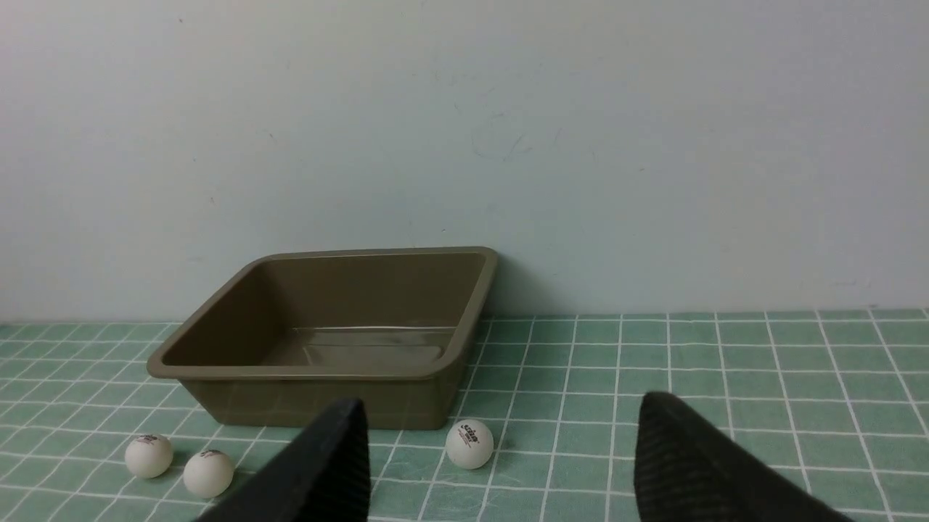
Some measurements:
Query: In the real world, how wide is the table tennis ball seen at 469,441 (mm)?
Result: Approximately 39 millimetres.
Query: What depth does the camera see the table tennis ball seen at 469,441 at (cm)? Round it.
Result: The camera is 53 centimetres from the table tennis ball seen at 469,441.
